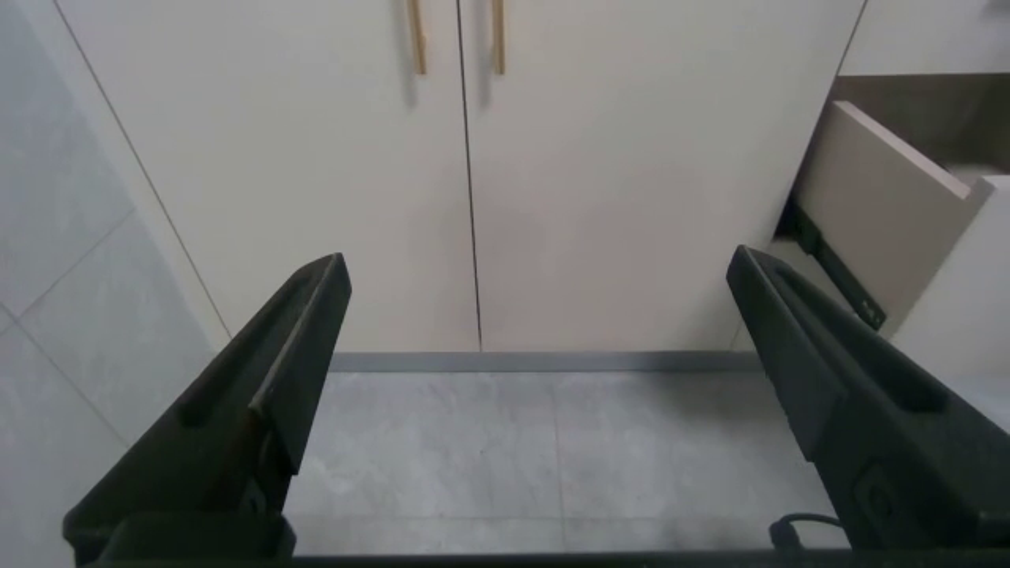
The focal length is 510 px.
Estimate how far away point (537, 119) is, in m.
0.594
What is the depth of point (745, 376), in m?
0.950
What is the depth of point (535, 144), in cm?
61.5
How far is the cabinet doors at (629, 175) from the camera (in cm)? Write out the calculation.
Physical size: about 41.0 cm
Edges: (471, 175), (793, 175)
Apparent size = 793 - 471 = 322 px
Depth = focal length * physical size / apparent size = 510 * 41.0 / 322 = 64.9 cm
